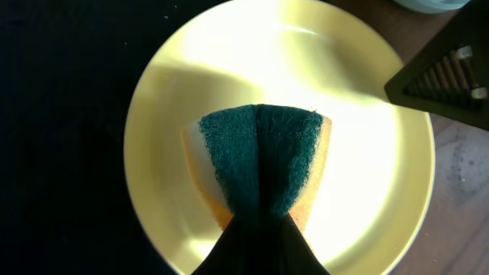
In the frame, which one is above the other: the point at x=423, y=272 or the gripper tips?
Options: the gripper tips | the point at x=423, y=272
the gripper tips
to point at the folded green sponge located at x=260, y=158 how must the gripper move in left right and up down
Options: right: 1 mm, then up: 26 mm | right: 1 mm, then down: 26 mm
right: 1 mm, then up: 26 mm
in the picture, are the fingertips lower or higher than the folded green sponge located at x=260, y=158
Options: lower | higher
lower
